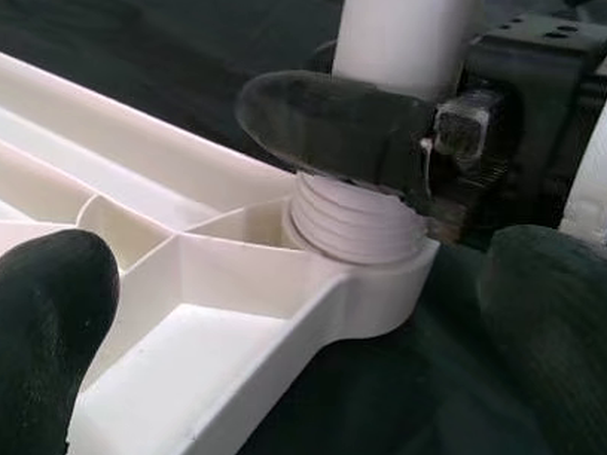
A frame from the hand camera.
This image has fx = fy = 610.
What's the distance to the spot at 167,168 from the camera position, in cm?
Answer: 23.4
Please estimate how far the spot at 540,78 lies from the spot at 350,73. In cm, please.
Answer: 5.1
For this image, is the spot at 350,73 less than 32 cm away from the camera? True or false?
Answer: True
